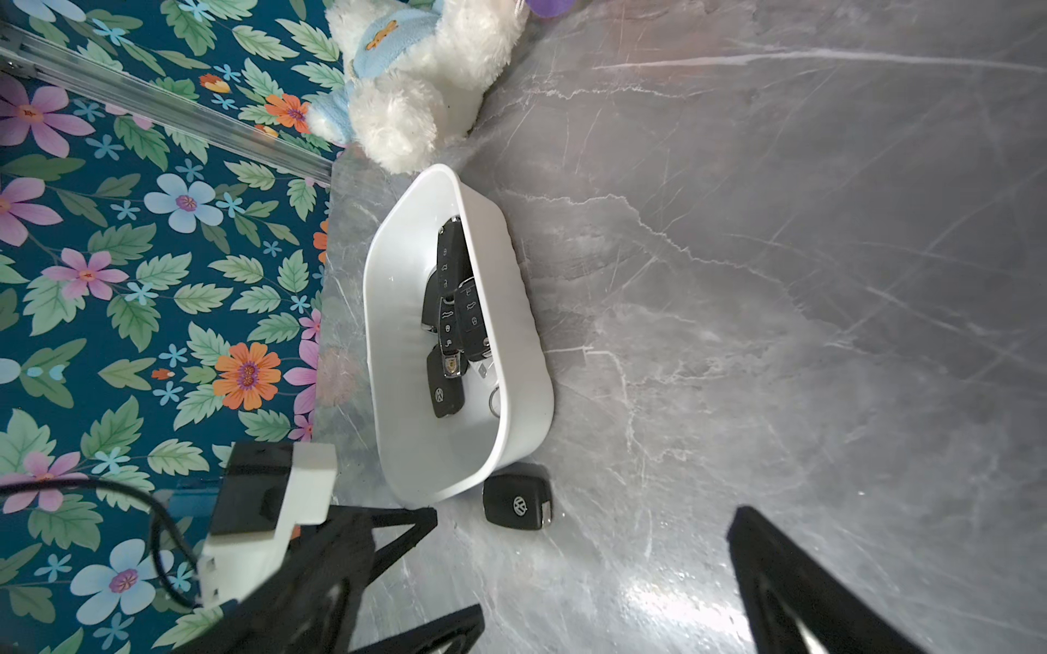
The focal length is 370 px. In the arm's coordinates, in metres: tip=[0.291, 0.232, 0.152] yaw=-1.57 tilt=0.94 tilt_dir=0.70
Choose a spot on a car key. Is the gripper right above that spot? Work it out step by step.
Car key: pixel (516, 505)
Going straight down, the gripper lands at: (713, 462)
Gap right in the picture ≈ -0.132 m
Gap up in the picture ≈ -0.040 m
Picture right, in the arm's axes = (cos(yaw), sin(yaw)) = (cos(-1.57), sin(-1.57)) = (0.001, -1.000)
Picture up, in the arm's axes = (-sin(yaw), cos(yaw)) = (1.000, 0.001)
Move = gap right × picture right + gap up × picture up = -0.132 × (0.001, -1.000) + (-0.040) × (1.000, 0.001) = (-0.040, 0.132) m
Goal = tip + move = (0.291, 0.232) + (-0.040, 0.132) = (0.251, 0.364) m
Length of the move = √((-0.040)² + 0.132²) = 0.138 m
Lined up (within 0.02 m)? 0.138 ≥ 0.02, so no
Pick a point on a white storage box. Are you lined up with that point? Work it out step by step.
White storage box: pixel (532, 350)
Going straight down, the gripper lands at: (713, 462)
Gap right in the picture ≈ -0.112 m
Gap up in the picture ≈ 0.064 m
Picture right, in the arm's axes = (cos(yaw), sin(yaw)) = (cos(-1.57), sin(-1.57)) = (0.001, -1.000)
Picture up, in the arm's axes = (-sin(yaw), cos(yaw)) = (1.000, 0.001)
Move = gap right × picture right + gap up × picture up = -0.112 × (0.001, -1.000) + 0.064 × (1.000, 0.001) = (0.064, 0.112) m
Goal = tip + move = (0.291, 0.232) + (0.064, 0.112) = (0.355, 0.344) m
Length of the move = √(0.064² + 0.112²) = 0.129 m
Lined up (within 0.02 m)? 0.129 ≥ 0.02, so no
